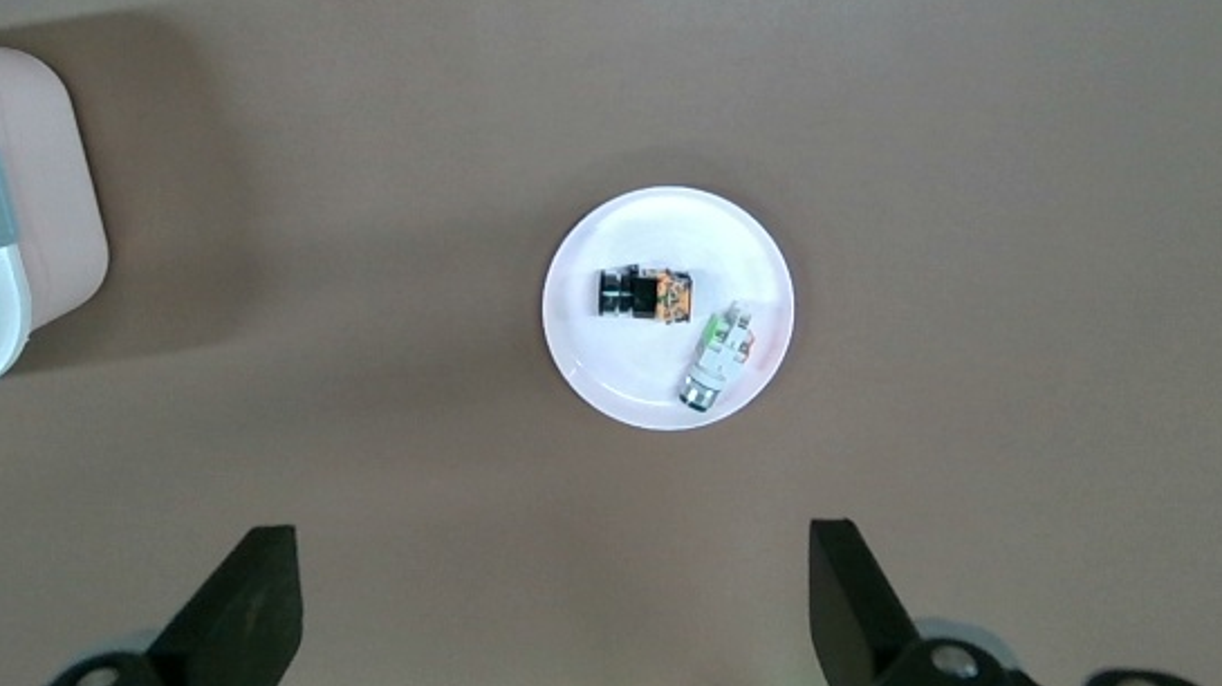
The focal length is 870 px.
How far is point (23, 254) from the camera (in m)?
0.531
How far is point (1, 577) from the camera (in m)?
0.713
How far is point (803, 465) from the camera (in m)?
0.674
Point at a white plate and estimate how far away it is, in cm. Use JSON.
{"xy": [622, 364], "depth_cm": 66.0}
